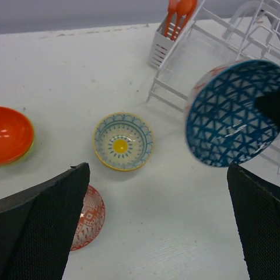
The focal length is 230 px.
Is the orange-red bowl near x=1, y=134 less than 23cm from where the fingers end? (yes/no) no
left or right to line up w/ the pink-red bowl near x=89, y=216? left
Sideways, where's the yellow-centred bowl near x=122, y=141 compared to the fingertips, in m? 0.089 left
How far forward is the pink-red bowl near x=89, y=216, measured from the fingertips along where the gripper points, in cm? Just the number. 10.7
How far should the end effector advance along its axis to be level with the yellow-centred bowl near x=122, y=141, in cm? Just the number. 25.1
